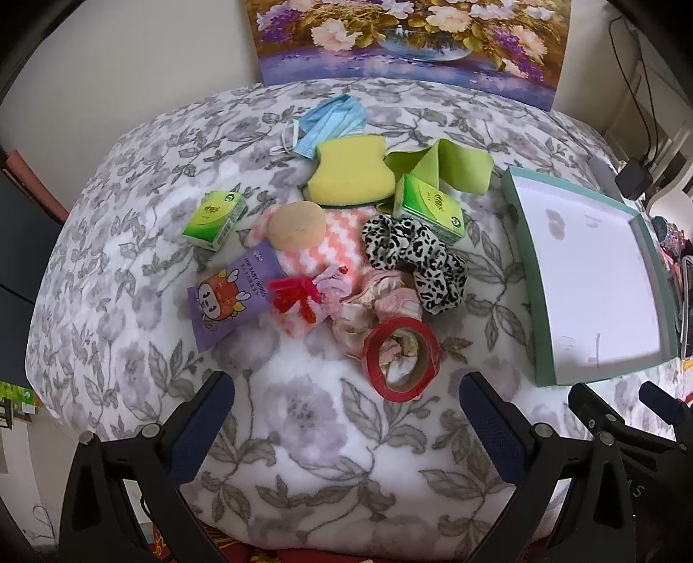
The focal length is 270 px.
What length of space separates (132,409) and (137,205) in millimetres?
299

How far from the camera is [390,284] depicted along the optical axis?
20.2 cm

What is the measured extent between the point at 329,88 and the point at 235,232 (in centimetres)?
32.1

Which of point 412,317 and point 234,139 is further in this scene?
point 234,139

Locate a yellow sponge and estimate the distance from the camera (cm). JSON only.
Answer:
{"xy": [352, 176], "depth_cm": 21.6}

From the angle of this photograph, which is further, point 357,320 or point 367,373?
point 357,320

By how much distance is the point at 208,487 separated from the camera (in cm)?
16.8

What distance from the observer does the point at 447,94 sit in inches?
13.05

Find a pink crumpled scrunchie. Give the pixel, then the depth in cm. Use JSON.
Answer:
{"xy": [377, 303], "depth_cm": 19.0}

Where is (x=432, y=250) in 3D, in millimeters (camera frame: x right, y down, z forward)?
(65, -35, 188)

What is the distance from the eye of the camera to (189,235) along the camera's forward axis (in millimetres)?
235

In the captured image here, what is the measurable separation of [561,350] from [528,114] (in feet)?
1.403

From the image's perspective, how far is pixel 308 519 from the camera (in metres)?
0.157

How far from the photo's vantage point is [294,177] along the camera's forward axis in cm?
27.6

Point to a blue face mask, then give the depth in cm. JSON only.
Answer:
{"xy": [331, 124], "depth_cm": 24.5}

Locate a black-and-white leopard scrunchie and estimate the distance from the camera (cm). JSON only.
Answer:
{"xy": [418, 260], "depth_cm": 18.4}

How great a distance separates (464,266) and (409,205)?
0.209 ft

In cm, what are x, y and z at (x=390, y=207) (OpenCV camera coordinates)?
(4.1, -8.1, 22.8)

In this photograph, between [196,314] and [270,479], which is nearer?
[270,479]

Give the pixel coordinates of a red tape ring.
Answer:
(402, 354)

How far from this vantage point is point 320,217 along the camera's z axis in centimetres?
20.6

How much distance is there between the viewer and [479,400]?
0.087m

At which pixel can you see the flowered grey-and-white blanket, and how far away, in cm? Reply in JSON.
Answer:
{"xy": [303, 433], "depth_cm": 18.4}
